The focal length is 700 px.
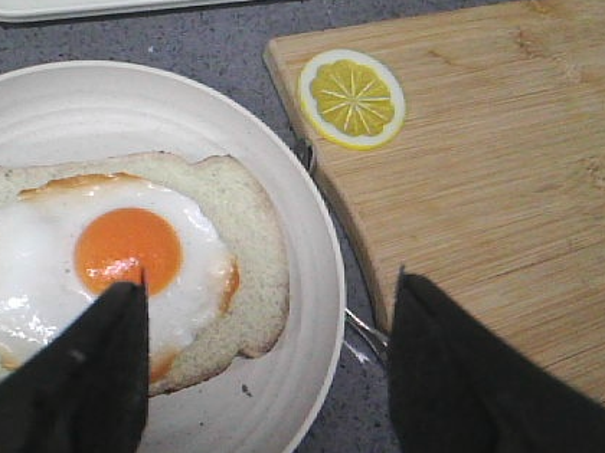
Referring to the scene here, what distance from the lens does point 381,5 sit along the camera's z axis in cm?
42.0

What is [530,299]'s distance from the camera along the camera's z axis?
0.346 meters

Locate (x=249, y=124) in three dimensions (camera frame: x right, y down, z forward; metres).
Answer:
(-0.024, -0.047, 0.325)

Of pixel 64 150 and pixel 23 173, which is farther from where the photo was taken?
pixel 64 150

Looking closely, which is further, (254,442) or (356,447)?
(356,447)

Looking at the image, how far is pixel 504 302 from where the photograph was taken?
0.341m

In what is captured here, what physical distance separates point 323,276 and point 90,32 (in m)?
0.174

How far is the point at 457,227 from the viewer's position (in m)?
0.350

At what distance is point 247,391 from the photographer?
30.0 cm

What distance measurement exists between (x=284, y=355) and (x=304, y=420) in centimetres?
3.5

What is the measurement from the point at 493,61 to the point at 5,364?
29.8cm

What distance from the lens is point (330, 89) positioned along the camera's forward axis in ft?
1.169

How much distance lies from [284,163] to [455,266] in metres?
0.095

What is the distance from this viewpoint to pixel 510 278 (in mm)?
347

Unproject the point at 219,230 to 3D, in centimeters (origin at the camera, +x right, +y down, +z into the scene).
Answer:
(-3.6, 0.2, 30.6)

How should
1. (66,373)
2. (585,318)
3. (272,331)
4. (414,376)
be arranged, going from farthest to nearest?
1. (585,318)
2. (272,331)
3. (414,376)
4. (66,373)

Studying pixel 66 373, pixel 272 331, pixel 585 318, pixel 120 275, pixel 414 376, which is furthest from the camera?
pixel 585 318

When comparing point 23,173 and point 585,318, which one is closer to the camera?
point 23,173

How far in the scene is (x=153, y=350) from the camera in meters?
0.275

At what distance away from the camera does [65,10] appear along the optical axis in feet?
1.105

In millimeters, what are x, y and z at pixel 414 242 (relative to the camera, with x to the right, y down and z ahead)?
(53, 7, 339)

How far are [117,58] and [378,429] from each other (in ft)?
0.708
